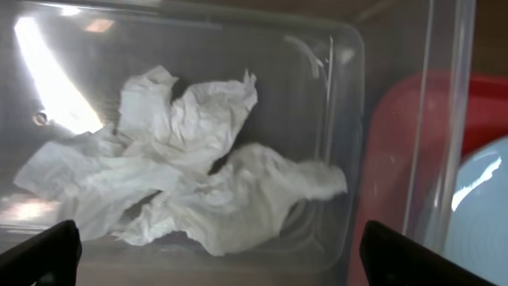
Looking down the gripper's axis, the fingertips are behind the white tissue @ [227, 207] by 78 mm.
Relative to the jaws, the side-to-side position of the white tissue @ [227, 207] is 4 mm to the right.
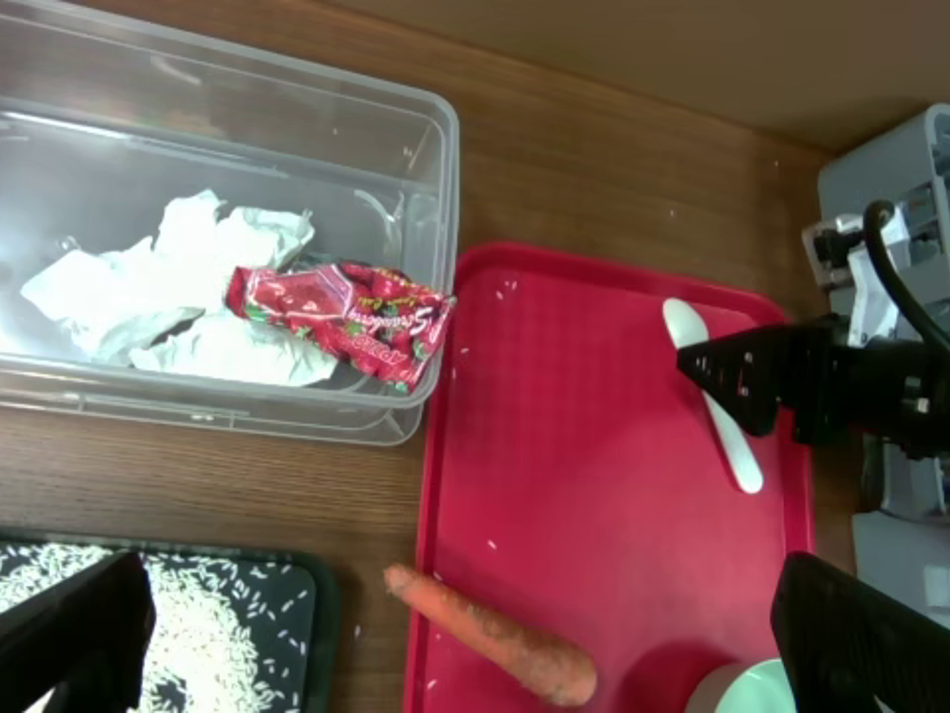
Looking down the gripper's axis, the fingertips are behind the white tissue @ [236, 349] by 275 mm.
Relative to the jaws, the side-to-side position of the white tissue @ [236, 349] is 138 mm to the left.
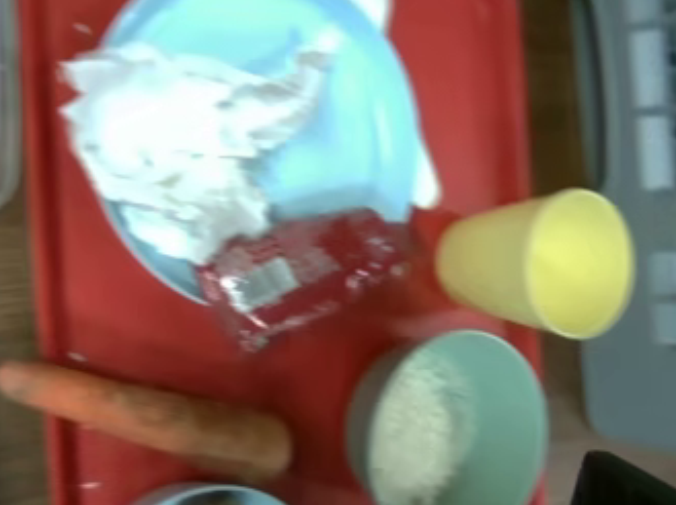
Looking down the gripper's axis, the fingertips are behind the white tissue by 226 mm.
Relative to the jaws, the side-to-side position of the white tissue is 34 mm to the left.
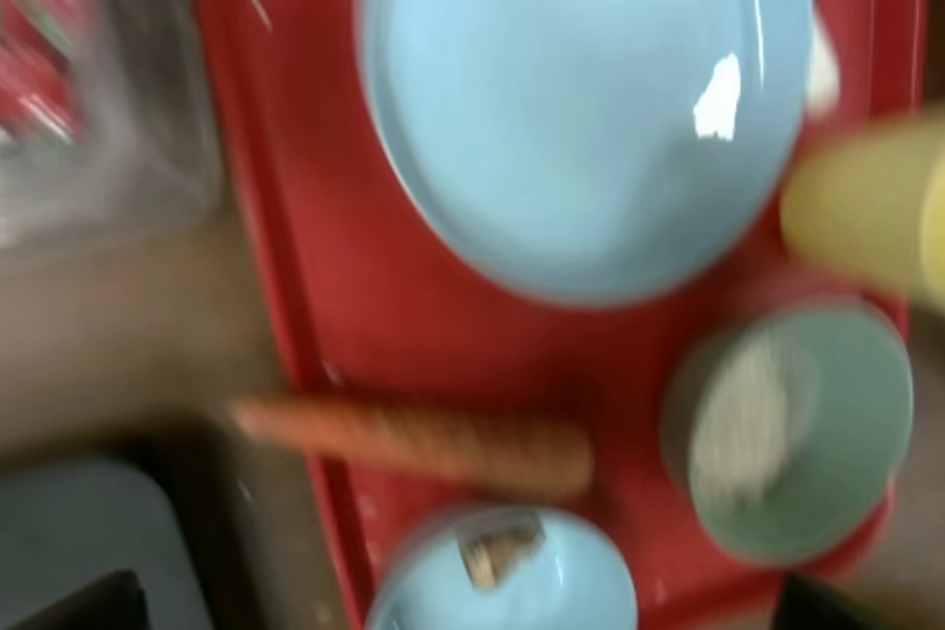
Looking down the gripper's axis, the fingertips are behind the yellow cup by 162 mm.
Relative to the jaws, the side-to-side position of the yellow cup is 164 mm to the right.
